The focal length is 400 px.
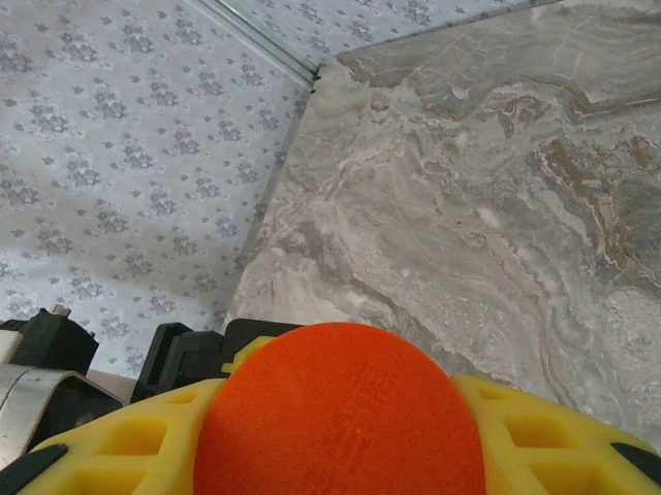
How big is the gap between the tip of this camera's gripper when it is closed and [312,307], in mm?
492

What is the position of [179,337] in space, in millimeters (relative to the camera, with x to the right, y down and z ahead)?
(-65, 38, 170)

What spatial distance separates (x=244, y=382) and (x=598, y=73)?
1.490 feet

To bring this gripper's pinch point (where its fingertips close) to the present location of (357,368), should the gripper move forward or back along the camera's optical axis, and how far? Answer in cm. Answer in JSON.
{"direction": "back", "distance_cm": 2.2}

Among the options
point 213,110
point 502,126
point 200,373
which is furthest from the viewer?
point 213,110

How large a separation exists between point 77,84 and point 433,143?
0.535m

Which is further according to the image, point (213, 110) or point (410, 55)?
point (213, 110)

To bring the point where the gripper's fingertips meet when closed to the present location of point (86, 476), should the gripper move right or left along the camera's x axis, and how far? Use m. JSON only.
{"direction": "left", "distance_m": 0.035}

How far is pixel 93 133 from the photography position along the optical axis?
629 millimetres

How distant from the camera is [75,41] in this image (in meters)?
0.594

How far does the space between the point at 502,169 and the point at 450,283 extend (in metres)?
0.132

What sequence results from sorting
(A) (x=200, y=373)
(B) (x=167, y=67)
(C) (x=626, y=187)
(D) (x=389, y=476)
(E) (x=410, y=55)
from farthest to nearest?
(B) (x=167, y=67) > (E) (x=410, y=55) > (C) (x=626, y=187) > (A) (x=200, y=373) > (D) (x=389, y=476)

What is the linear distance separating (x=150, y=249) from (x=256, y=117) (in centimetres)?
32.2

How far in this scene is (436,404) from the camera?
6.8 cm

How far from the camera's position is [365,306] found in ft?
1.671

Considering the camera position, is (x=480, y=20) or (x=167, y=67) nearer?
(x=480, y=20)

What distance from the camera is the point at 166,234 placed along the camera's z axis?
0.727 meters

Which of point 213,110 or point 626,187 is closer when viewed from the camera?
point 626,187

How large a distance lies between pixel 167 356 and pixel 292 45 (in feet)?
2.422

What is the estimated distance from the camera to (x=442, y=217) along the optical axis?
1.523 feet

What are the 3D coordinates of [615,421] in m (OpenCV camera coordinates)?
(0.210, 0.129, 0.297)

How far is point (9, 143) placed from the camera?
569mm

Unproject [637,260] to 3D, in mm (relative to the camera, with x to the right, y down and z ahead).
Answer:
(242, 10, 316)

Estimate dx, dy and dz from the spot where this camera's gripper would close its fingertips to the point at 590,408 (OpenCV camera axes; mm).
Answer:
(199, 90, 216)

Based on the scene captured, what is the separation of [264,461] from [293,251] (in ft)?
1.954

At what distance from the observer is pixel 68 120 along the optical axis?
1.989ft

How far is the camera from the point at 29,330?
109 mm
